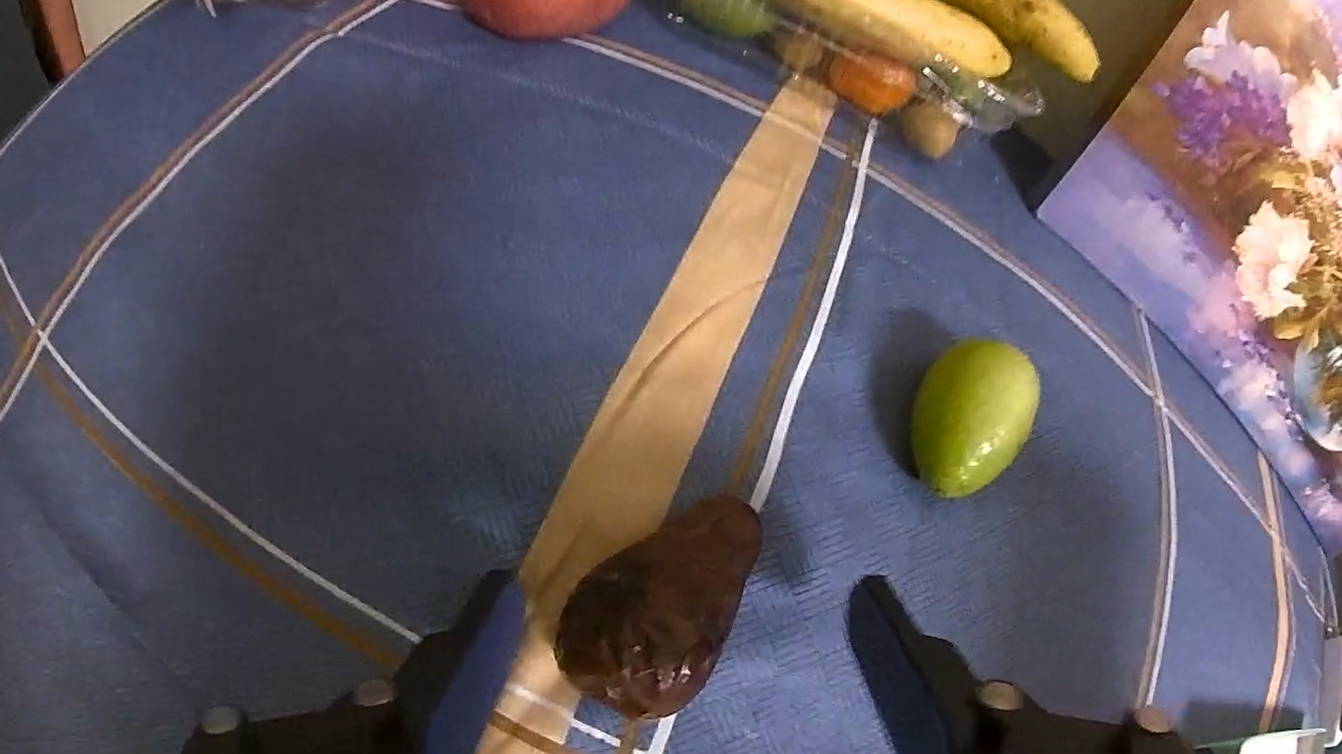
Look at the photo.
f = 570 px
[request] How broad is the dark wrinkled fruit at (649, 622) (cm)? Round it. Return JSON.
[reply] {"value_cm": 3}
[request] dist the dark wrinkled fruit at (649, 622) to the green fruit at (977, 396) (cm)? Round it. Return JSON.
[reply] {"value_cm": 10}
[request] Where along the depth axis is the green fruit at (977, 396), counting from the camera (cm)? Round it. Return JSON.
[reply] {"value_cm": 14}
